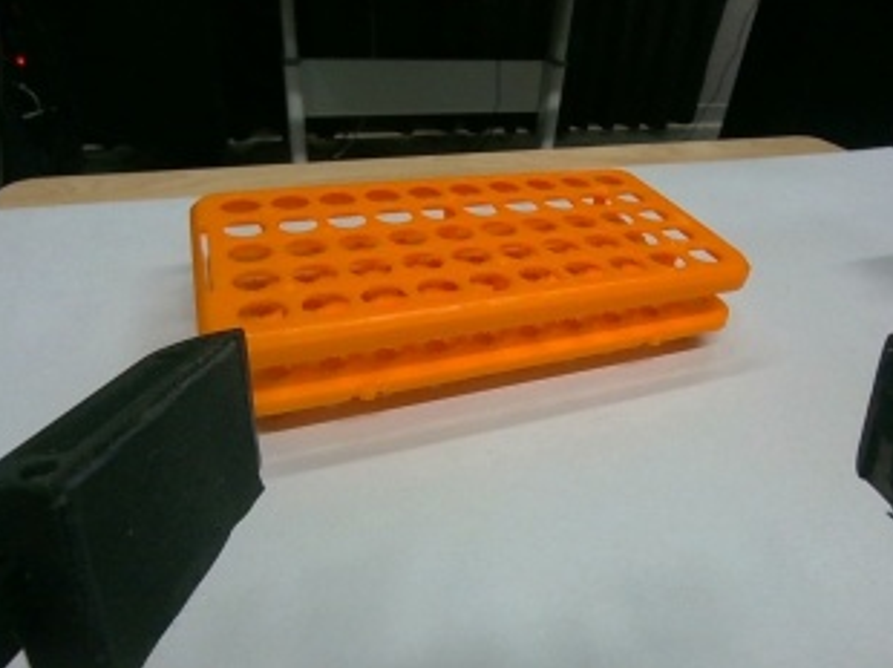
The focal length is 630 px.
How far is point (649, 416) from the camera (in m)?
0.274
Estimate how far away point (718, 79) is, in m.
2.629
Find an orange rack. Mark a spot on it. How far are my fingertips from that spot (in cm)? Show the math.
Where the fingertips would meet: pixel (556, 368), depth ≈ 11.2 cm
Orange rack: pixel (416, 283), depth ≈ 25.5 cm
Ahead = object depth − fingertip depth = 25.5 − 11.2 = 14.3 cm
Right of the fingertips ≈ -4.3 cm
Down from the fingertips ≈ -2.6 cm
Distance = √(ahead² + right² + down²) = √(14.3² + (-4.3)² + (-2.6)²) = 15.2 cm
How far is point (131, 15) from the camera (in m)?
1.468
